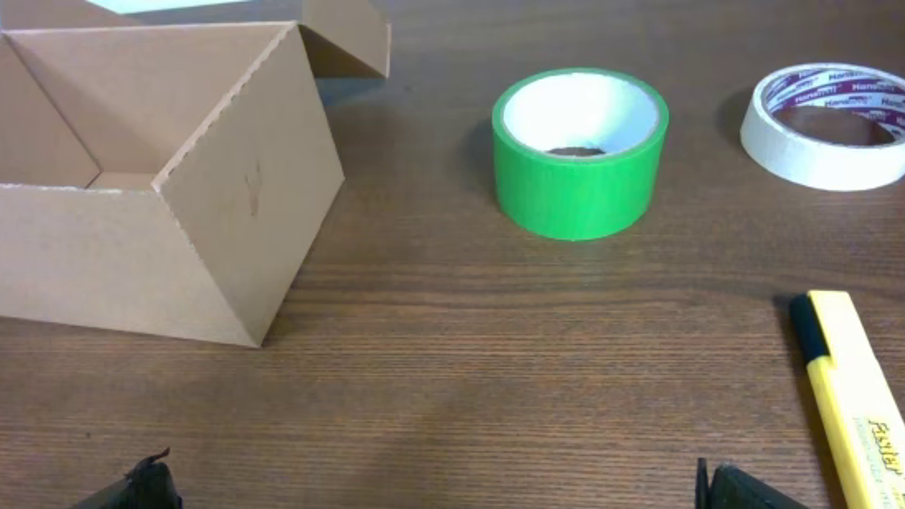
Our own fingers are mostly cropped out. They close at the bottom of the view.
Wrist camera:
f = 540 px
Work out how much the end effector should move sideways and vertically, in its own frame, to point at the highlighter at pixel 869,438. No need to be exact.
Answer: right 0.15 meters and down 0.06 meters
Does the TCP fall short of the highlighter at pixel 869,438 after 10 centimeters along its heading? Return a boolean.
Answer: false
